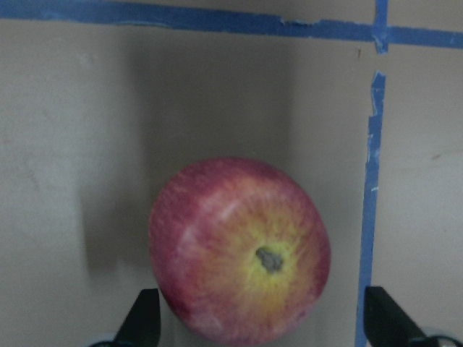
Taken left-right from the claw, the red apple is located one centimetre left.
The camera depth at the red apple is twelve centimetres.
